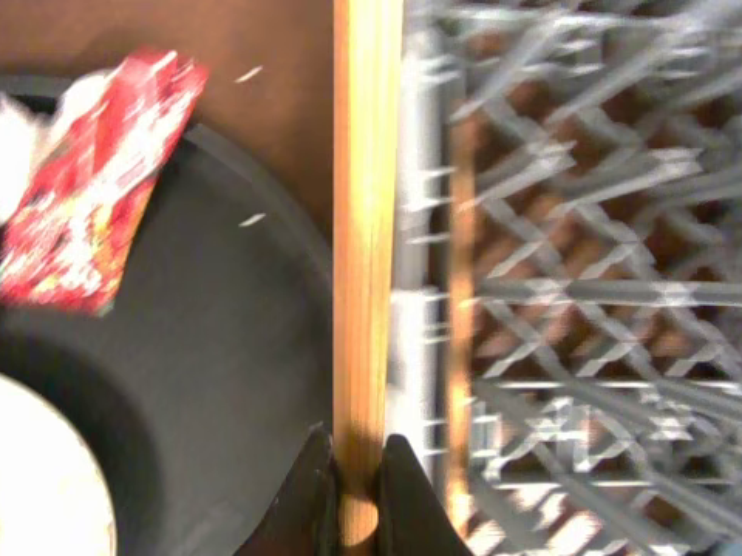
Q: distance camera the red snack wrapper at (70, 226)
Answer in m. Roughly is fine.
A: 0.24 meters or so.
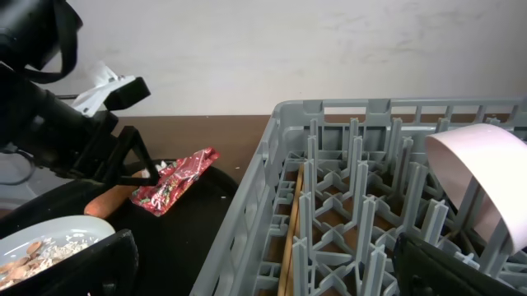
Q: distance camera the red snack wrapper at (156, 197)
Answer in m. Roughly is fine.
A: 0.37 meters or so.
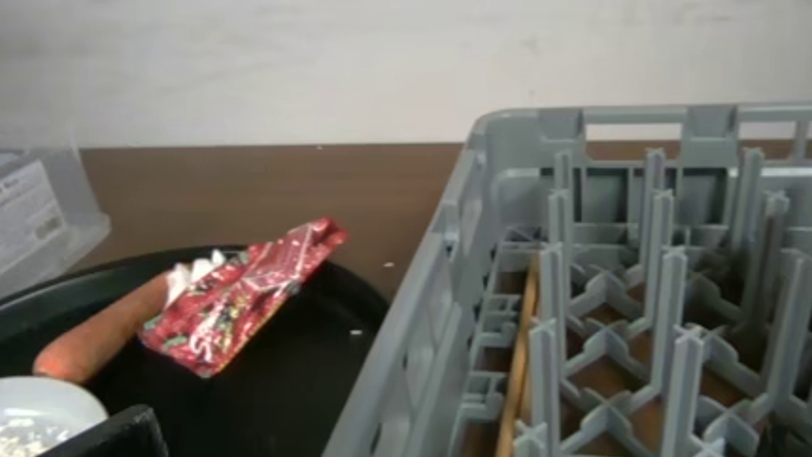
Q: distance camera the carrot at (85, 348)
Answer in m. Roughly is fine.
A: 0.36 meters or so.
